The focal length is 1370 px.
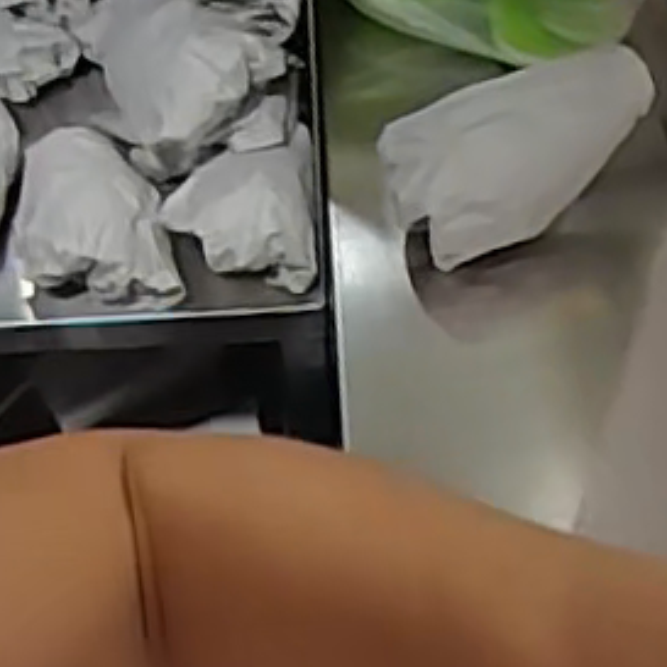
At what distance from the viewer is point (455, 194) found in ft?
2.154

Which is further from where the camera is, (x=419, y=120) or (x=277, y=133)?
(x=277, y=133)

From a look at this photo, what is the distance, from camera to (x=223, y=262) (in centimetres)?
73.0

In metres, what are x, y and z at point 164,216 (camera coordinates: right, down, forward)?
(-0.092, -0.064, 0.743)

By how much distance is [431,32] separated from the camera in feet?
2.672

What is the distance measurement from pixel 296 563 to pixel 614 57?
1.336 ft

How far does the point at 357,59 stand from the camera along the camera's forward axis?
2.799 ft

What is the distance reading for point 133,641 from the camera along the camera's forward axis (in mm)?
394

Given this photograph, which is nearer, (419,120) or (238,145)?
(419,120)

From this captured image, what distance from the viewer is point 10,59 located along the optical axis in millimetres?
839

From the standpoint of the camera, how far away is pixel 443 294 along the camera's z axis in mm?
705

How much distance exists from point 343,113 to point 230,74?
16.7 cm

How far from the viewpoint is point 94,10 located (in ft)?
2.855

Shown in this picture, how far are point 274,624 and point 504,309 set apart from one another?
370 millimetres

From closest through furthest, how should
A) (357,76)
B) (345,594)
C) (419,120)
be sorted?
(345,594) → (419,120) → (357,76)

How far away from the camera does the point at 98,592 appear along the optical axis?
384mm

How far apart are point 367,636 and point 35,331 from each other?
46.9 centimetres

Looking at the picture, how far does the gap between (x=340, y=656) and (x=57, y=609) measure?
0.275 feet

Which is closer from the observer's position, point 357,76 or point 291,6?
point 291,6

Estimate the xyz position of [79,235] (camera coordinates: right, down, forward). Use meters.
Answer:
(-0.131, -0.050, 0.705)

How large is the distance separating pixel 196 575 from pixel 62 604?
0.038 metres

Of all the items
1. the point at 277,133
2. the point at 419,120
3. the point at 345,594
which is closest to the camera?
the point at 345,594

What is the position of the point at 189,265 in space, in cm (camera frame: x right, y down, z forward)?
(-7.9, -3.8, 75.0)
